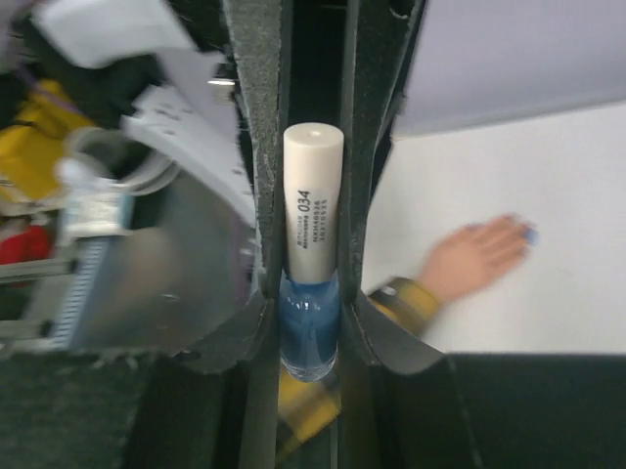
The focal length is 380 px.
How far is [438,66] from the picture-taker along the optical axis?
2.148ft

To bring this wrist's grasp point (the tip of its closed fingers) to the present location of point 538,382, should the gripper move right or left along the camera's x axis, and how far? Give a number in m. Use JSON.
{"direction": "right", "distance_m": 0.021}

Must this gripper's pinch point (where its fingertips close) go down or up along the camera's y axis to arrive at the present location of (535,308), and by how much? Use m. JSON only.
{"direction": "down", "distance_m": 0.069}

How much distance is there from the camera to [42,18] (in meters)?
0.312

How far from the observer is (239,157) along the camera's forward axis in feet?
1.472

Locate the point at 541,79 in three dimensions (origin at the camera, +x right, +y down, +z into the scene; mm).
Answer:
(401, -282, 666)

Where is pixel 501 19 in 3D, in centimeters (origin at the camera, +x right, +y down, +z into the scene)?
(28.9, -34.0, 58.3)

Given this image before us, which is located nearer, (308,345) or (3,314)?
(308,345)

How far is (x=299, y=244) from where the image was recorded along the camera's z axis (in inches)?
4.09

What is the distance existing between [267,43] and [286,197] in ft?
0.135

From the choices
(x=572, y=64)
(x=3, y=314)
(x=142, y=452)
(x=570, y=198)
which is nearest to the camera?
(x=142, y=452)

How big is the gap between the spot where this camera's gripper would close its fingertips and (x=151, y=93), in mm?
351

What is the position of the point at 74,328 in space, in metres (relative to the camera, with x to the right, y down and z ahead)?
(-0.410, 0.153, 0.647)

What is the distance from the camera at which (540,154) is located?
1.971ft

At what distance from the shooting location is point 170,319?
0.606 m

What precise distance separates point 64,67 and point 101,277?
0.447 metres

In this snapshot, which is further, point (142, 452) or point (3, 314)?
point (3, 314)

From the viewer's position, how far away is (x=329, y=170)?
0.092 m

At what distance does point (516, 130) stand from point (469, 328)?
14.44 inches

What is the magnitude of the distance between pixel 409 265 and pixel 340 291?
0.461 metres

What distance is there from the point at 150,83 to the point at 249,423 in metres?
0.424

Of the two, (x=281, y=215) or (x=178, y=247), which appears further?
(x=178, y=247)

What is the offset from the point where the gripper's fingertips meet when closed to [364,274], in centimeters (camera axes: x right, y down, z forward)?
(7.6, 3.4, 41.8)

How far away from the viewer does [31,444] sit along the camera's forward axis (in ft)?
0.099

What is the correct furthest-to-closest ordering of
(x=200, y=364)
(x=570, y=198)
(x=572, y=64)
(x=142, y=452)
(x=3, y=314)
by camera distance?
(x=3, y=314) > (x=572, y=64) > (x=570, y=198) > (x=200, y=364) > (x=142, y=452)

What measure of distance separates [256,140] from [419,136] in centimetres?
64.6

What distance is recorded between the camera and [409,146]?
2.239ft
